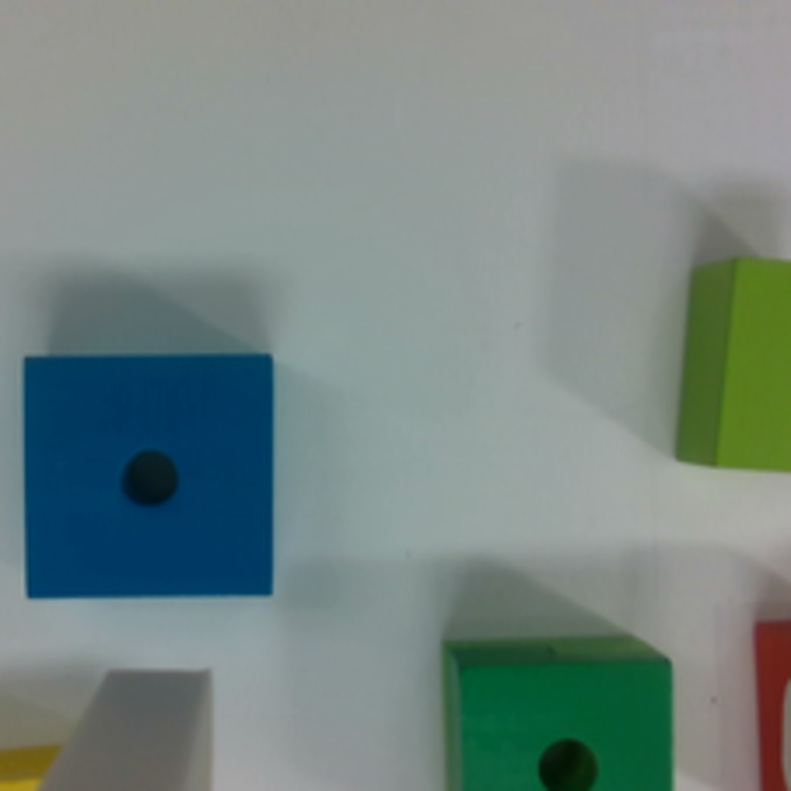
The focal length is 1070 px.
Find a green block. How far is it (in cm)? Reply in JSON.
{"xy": [754, 330], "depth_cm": 30.1}
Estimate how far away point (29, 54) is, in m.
0.325
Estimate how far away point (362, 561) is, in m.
0.332
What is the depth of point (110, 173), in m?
0.327
